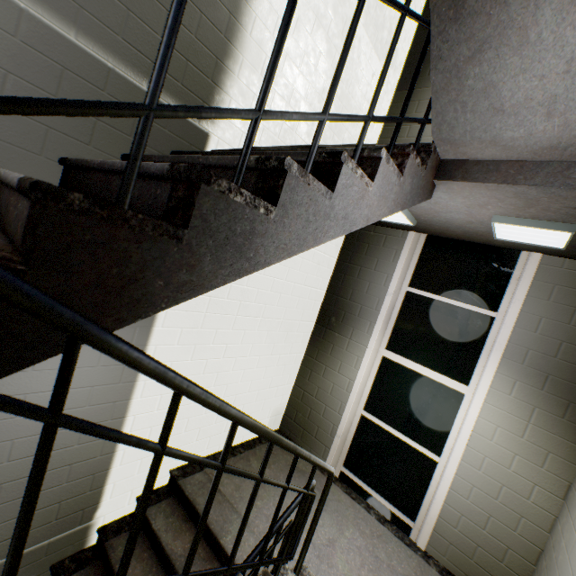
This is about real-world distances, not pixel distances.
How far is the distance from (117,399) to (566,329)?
4065 millimetres

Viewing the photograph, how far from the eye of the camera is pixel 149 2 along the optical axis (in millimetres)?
1786

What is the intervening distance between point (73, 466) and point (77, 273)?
2.53 meters

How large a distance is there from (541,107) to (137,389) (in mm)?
3284

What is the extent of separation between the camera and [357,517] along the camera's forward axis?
3.25 meters

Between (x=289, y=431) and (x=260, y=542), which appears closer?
(x=260, y=542)

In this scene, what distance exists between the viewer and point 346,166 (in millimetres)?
1251

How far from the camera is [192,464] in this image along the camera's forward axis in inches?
127

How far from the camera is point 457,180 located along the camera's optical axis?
1.96 metres

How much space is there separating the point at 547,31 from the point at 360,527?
4.16 meters

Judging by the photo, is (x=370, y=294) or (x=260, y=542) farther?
(x=370, y=294)

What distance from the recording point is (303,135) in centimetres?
306

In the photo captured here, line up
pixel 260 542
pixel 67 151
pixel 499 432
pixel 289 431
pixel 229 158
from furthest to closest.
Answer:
pixel 289 431
pixel 499 432
pixel 260 542
pixel 67 151
pixel 229 158

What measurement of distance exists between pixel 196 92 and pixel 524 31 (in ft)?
6.41

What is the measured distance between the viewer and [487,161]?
187 centimetres

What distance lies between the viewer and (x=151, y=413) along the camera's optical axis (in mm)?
2686

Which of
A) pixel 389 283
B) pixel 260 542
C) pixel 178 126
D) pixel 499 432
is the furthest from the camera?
pixel 389 283

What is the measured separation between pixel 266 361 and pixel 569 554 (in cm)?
301

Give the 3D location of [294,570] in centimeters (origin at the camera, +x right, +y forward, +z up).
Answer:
(5, 221, -216)

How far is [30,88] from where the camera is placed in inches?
60.0

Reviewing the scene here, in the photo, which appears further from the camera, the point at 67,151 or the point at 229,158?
the point at 67,151

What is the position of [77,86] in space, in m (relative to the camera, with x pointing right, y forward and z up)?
(-1.21, 1.66, 1.16)

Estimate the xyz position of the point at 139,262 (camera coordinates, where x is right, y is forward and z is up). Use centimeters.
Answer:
(-38, 73, 6)
